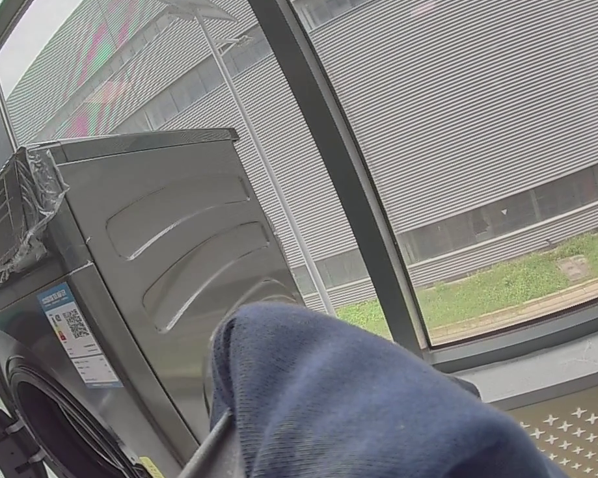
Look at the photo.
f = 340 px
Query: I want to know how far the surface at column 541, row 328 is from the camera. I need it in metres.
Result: 0.855
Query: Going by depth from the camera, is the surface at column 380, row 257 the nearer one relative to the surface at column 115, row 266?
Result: nope
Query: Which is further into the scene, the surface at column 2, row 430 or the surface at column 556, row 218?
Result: surface at column 556, row 218
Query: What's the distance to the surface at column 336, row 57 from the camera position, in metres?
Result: 0.831
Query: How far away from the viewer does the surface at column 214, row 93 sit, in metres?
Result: 0.942
